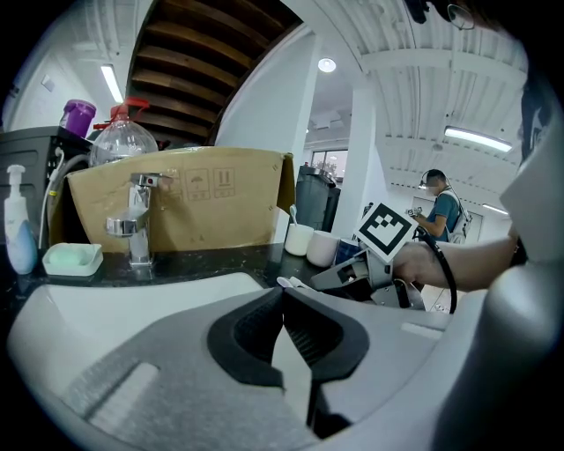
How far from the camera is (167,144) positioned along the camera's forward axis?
889 mm

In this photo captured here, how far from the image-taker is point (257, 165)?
0.320 m

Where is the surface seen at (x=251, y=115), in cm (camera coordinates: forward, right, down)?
(108.8, -29.2, -106.8)

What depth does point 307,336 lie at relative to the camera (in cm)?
7.3

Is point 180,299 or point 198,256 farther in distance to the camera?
point 198,256

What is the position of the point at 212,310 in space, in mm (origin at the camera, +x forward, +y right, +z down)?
(66, -41, 52)

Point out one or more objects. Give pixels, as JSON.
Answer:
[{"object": "soap dish", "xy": [72, 258]}, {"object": "bottle", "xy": [18, 233]}, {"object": "faucet", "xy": [139, 220]}]

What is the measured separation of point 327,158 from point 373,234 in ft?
15.073

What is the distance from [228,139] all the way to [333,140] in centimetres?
345.4

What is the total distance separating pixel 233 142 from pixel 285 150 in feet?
3.161

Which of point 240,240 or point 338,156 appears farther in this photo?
point 338,156

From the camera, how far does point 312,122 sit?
351.2 cm

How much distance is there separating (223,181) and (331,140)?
4490mm

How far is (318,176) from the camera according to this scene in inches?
40.69

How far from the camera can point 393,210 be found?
0.144 metres

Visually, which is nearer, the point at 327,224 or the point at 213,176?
the point at 213,176

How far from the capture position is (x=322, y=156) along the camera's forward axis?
4.110 metres

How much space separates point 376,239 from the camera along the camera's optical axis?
0.492 ft
